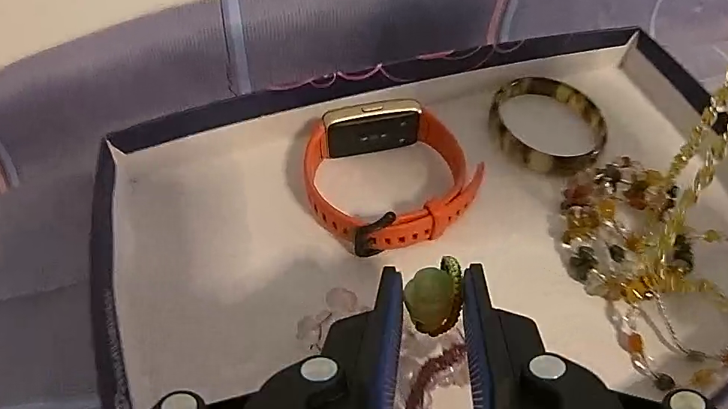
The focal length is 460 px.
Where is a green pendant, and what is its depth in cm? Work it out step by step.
Location: (428, 296)
Opposite edges: (422, 269), (453, 326)
Span in pixels = √((453 - 422)² + (326 - 269)²) = 65 px
Actual span ≈ 1.8 cm
Depth = focal length · actual span / span in pixels = 460 · 1.8 / 65 = 12.7 cm
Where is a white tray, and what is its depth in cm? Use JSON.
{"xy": [185, 249], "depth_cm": 16.2}
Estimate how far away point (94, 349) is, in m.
0.11
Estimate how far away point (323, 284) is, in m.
0.16
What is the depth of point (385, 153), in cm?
20.6
